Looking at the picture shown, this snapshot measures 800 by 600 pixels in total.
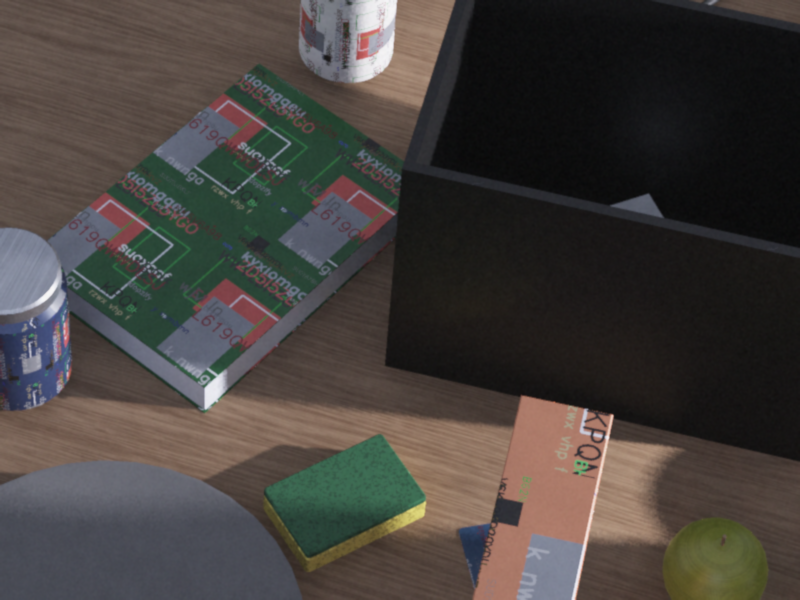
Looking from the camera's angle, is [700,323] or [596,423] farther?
[700,323]

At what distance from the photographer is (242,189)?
2023 mm

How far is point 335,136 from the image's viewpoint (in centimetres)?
205.8

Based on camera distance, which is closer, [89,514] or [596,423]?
[596,423]

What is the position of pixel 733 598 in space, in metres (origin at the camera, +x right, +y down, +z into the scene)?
(0.218, 0.195, 1.821)

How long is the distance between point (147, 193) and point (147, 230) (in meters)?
0.034

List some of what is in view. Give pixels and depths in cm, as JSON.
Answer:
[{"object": "book", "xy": [230, 235], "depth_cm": 199.7}]

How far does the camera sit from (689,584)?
71.79 inches

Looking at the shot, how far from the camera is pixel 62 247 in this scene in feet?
6.505

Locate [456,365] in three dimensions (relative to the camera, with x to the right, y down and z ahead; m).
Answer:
(0.040, 0.046, 1.954)

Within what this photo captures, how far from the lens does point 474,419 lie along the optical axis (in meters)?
1.952

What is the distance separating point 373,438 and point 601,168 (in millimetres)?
291

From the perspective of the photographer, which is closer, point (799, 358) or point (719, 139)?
point (799, 358)

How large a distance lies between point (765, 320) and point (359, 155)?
367 mm

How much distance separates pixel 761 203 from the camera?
2.037 metres

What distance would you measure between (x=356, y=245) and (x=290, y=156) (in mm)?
95

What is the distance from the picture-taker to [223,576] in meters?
1.854

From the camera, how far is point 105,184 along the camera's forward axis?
2060 mm
